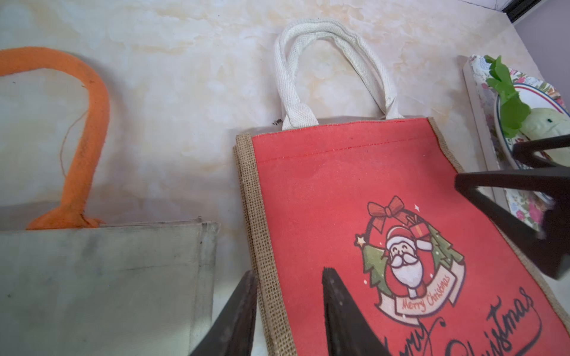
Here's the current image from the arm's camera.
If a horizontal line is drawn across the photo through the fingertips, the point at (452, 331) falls below it.
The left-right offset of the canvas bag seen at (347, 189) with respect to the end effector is 2.2 inches to the right.
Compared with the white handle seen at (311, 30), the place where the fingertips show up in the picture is lower.
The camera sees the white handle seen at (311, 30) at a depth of 10.2 inches.
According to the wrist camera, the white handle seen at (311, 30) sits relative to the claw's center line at 4.8 inches up.
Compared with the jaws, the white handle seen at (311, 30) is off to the right.
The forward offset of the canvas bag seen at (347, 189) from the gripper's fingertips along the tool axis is 3.7 inches.
